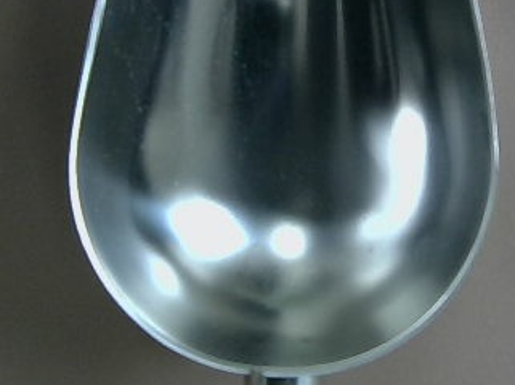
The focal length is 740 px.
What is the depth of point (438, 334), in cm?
21.7
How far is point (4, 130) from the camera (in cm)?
21.2
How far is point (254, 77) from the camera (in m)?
0.182
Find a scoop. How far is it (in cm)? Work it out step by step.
Pixel: (284, 154)
Edges: (71, 143), (496, 155)
Size in pixels = √((496 − 71)² + (155 − 143)²) = 425 px
True size ≈ 10.4 cm
Depth = focal length × true size ÷ size in pixels = 740 × 10.4 ÷ 425 = 18.1 cm
